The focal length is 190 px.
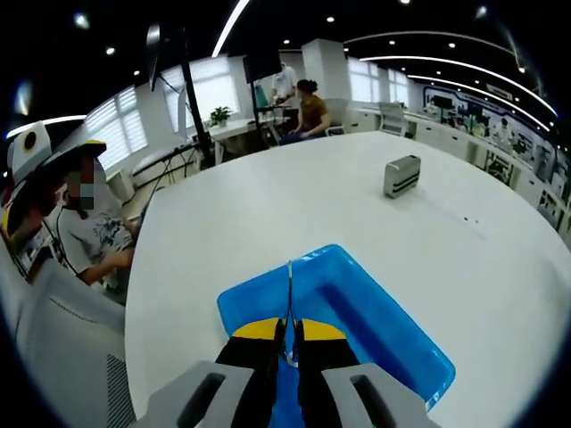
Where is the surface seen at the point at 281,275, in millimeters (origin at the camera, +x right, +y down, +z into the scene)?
(-5, 42, 161)

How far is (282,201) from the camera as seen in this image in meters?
0.354

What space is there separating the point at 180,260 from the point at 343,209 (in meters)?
0.282

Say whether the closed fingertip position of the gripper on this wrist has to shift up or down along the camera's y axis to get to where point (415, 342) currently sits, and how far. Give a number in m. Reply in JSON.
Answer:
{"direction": "down", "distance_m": 0.021}

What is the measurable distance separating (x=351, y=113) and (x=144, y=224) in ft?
10.749

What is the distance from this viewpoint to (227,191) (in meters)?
0.431

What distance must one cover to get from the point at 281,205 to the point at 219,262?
0.515 ft

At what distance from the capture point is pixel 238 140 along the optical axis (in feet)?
7.932

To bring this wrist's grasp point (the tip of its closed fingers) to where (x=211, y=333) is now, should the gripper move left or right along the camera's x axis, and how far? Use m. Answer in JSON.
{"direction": "left", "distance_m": 0.085}

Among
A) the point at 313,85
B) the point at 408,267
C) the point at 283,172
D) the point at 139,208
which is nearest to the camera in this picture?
the point at 408,267

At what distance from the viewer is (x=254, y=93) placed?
140.2 cm

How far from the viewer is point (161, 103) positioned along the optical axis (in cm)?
251.3

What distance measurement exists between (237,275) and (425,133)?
2544 millimetres

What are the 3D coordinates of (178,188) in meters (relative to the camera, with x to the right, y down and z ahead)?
(-0.346, -0.126, 0.520)

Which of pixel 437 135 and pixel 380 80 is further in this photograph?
pixel 380 80

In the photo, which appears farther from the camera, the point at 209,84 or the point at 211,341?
the point at 209,84

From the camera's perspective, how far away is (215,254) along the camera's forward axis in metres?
0.263

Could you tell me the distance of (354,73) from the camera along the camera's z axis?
3.339 meters

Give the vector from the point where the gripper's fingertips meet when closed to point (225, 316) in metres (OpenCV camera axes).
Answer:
(-0.052, 0.006, 0.003)

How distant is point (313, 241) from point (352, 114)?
321.0 centimetres

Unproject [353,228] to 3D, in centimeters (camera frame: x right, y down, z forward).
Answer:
(9.9, 0.1, 27.0)

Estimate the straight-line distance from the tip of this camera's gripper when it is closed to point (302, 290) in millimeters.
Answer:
61

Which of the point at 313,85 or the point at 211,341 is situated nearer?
the point at 211,341

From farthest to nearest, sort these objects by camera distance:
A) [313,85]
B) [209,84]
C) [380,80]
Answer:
[380,80] → [209,84] → [313,85]

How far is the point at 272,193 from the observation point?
39.0 centimetres

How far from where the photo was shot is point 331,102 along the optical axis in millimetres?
1647

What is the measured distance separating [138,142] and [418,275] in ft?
14.671
